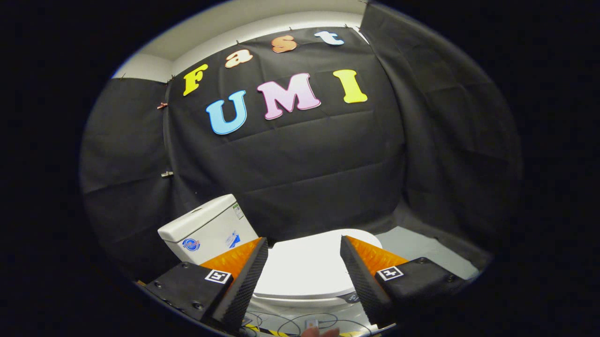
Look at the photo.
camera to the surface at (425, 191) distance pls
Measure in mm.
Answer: 778 mm
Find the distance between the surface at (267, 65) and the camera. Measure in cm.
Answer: 78.2 cm
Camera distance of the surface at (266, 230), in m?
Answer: 0.999 m
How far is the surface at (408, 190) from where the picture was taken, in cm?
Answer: 93.0 cm
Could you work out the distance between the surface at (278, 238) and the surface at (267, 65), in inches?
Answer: 56.0 in
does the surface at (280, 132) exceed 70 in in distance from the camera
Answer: nope
